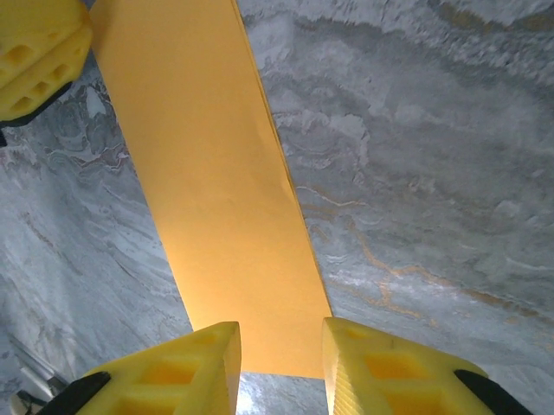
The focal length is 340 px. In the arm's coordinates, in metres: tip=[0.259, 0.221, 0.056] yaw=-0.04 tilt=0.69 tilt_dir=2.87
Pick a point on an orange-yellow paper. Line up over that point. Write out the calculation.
Orange-yellow paper: at (176, 60)
Going straight down, the gripper lands at: (351, 276)
Offset right in the image ≈ -0.086 m
Offset up in the image ≈ 0.081 m
Image right, in the arm's axes = (cos(yaw), sin(yaw)) = (cos(-0.04), sin(-0.04)) = (0.999, -0.040)
Image up, in the arm's axes = (-sin(yaw), cos(yaw)) = (0.040, 0.999)
Move = offset right * image right + offset up * image up = -0.086 * (0.999, -0.040) + 0.081 * (0.040, 0.999) = (-0.083, 0.084) m
New position = tip + move = (0.259, 0.221) + (-0.083, 0.084) = (0.176, 0.305) m
Length of the move = sqrt((-0.083)^2 + 0.084^2) = 0.118 m
Lined up before the move (within 0.02 m)? 0.118 >= 0.02, so no
